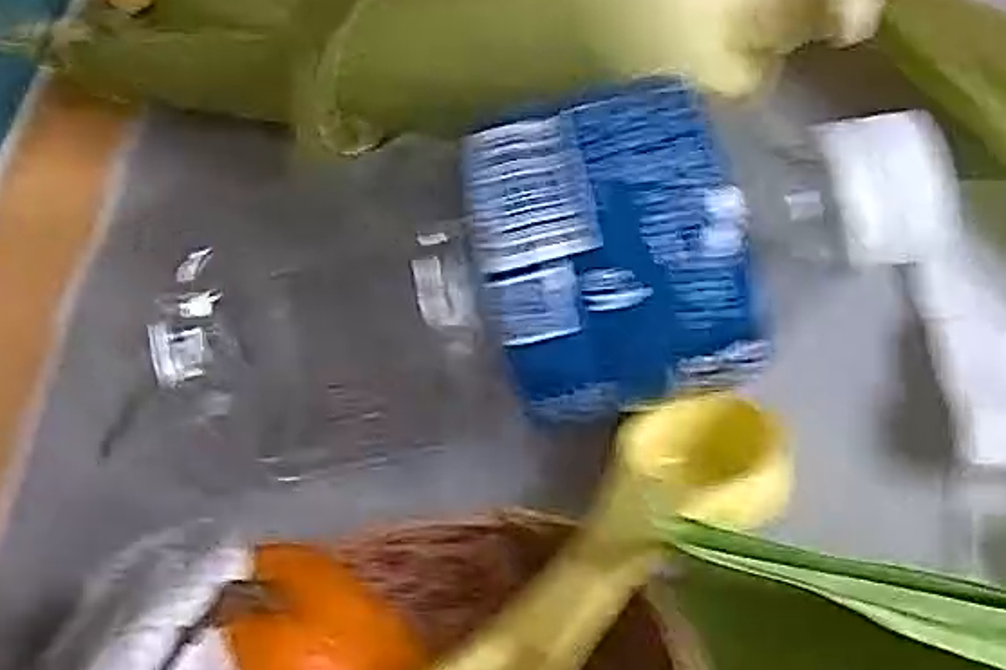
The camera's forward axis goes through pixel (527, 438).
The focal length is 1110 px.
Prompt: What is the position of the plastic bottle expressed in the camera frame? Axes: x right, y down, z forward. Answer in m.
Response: (0.015, -0.024, 0.187)

